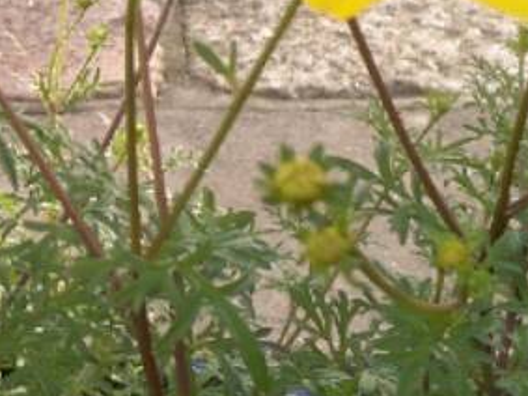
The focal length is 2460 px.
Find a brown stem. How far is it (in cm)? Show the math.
Pixel: (402, 129)
Edges: (349, 21), (456, 234)
Apparent size = √((456 − 349)² + (234 − 21)²) = 238 px
True size ≈ 4.0 cm
Depth = focal length × true size ÷ apparent size = 2460 × 4.0 ÷ 238 = 41.3 cm
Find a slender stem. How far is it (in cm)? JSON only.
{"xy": [224, 126], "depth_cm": 36.9}
